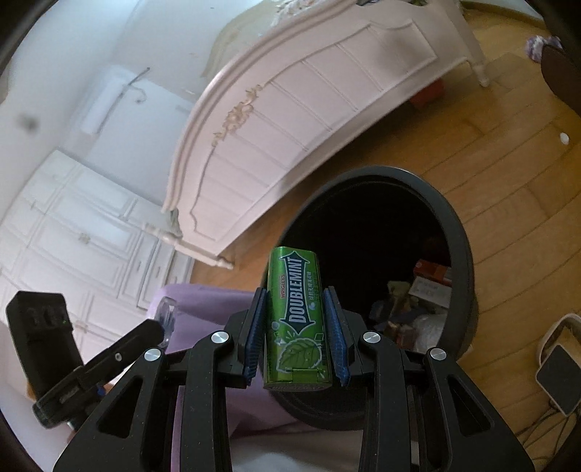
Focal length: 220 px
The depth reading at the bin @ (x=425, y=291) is 33.0 centimeters.
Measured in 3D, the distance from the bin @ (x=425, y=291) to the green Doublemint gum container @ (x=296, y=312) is 32.2 centimeters.
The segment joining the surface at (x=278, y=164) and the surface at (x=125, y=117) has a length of 270.4 centimeters.
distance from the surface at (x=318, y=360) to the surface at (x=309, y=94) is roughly 83.3 centimeters
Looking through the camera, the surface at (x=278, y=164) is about 94.3 centimeters away.
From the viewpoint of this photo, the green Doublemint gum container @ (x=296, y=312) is 10.8 centimeters away.
